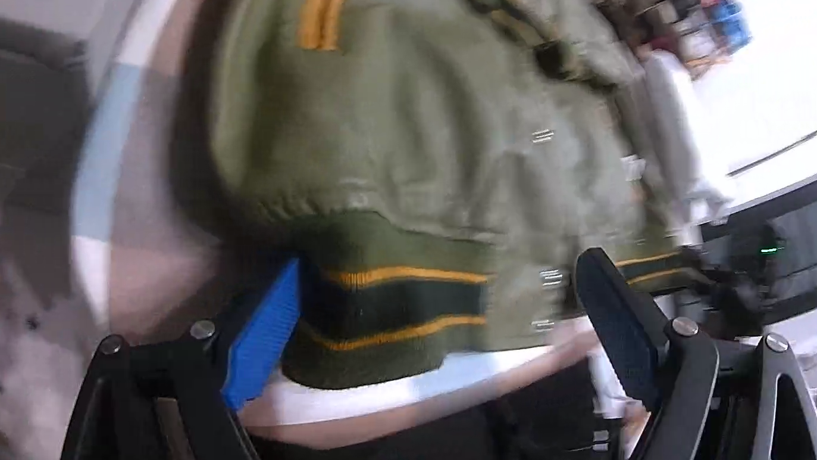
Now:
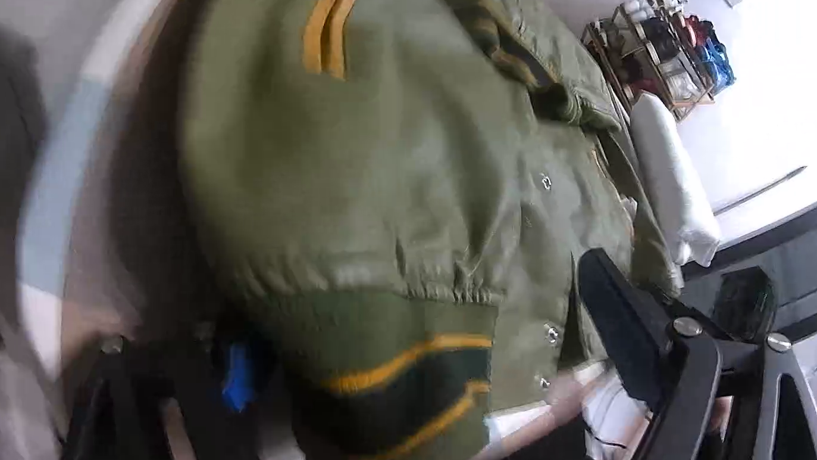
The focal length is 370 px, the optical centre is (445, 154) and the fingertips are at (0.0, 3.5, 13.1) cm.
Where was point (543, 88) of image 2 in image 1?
[542, 47]
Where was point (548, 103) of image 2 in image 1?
[550, 62]
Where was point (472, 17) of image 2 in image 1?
out of view
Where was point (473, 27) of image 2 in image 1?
out of view
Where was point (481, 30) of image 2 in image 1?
out of view
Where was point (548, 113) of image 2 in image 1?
[548, 71]
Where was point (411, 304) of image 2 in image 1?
[404, 235]
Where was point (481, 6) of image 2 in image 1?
out of view
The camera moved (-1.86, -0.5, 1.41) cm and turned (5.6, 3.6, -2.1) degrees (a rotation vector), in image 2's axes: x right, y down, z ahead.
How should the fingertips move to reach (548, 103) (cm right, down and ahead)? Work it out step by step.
Same point in image 1: (550, 62)
Lens distortion: small
With the camera's turn undone = (550, 62) rotated by (-5.6, -3.6, 2.1) degrees = (526, 104)
Parallax in x = 526 − 548 = -22 px
Pixels from centre = 526 − 445 = 81 px
Depth = (focal length × move right − pixels from centre × move ahead) / parallax = (370 × (-1.86) − 81 × 1.41) / (-22) = (-688.2 − 114.21) / (-22) = -802.41 / (-22) = 36.5 cm
Right of the camera ≈ 10.5 cm
Down from the camera ≈ -5.2 cm
Offset = (right, down, depth) − fingertips = (10.5, -5.2, 36.5) − (0.0, 3.5, 13.1) = (10.5, -8.7, 23.4) cm
Would the fingertips close on that exact spot? no
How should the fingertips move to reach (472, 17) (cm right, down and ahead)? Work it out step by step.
Same point in image 1: out of view, so can't triangulate
Estimated depth ≈ 28.1 cm
Right of the camera ≈ 2.2 cm
Down from the camera ≈ -10.9 cm
Offset = (right, down, depth) − fingertips = (2.2, -10.9, 28.1) − (0.0, 3.5, 13.1) = (2.2, -14.4, 15.0) cm
Would the fingertips close on that exact spot? no
